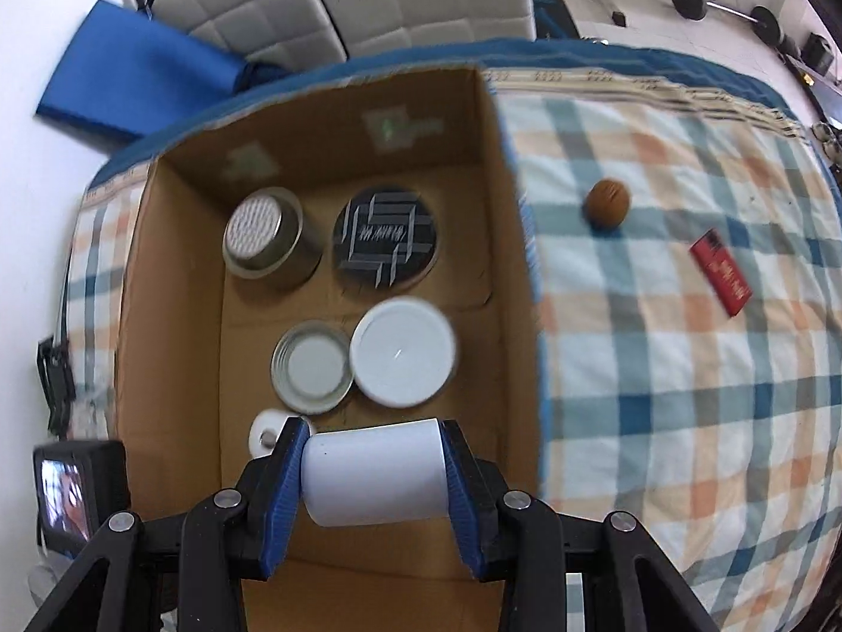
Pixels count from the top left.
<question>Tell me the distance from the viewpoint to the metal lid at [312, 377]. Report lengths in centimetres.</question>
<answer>26.5 cm</answer>
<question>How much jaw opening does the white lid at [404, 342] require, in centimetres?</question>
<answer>6.7 cm</answer>
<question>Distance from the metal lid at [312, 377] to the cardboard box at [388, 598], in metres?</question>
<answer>0.172 m</answer>
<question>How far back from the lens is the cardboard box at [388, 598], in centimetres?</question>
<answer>20.9 cm</answer>
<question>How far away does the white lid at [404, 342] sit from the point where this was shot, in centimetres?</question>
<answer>23.1 cm</answer>
